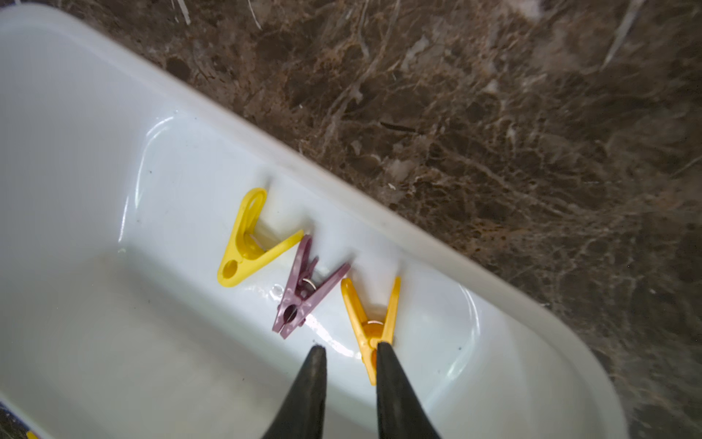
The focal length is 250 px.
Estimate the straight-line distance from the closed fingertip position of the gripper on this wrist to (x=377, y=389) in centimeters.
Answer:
1.3

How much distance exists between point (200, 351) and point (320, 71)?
177 millimetres

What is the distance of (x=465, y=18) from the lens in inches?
4.21

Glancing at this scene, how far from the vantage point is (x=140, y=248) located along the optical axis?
16.2cm

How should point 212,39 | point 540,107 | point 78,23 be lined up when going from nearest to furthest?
1. point 78,23
2. point 540,107
3. point 212,39

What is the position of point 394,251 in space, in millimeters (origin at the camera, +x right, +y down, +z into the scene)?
(23, 16, 126)

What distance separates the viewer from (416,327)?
0.132m

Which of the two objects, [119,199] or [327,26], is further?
[119,199]

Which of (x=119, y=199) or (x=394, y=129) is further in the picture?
(x=119, y=199)

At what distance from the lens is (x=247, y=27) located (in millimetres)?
127

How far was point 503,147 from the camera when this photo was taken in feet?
0.369

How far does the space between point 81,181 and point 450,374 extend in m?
0.219

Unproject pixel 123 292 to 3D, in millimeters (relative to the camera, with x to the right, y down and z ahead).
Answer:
(-151, 46, 163)

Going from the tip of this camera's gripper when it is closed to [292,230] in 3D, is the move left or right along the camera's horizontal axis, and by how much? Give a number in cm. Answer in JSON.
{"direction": "left", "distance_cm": 3.2}

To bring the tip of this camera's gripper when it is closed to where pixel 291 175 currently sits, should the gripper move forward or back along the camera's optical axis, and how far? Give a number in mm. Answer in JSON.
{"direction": "back", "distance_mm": 30}

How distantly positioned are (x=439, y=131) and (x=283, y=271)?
10.8 cm

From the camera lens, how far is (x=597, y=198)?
10.9cm

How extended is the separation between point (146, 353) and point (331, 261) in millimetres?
130

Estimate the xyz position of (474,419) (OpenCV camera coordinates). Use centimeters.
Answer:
(5.8, 8.8, 11.4)

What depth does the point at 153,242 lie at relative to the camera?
159mm

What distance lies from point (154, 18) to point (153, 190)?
9.0 cm

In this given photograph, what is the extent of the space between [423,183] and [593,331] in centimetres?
10.5

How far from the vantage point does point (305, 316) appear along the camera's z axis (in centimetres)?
13.2

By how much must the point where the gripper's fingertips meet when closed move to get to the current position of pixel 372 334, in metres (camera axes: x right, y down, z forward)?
(0.011, 0.006, 0.032)

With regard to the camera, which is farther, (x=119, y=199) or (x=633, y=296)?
(x=119, y=199)

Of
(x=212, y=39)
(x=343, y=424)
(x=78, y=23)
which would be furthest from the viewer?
(x=343, y=424)

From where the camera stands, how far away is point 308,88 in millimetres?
126
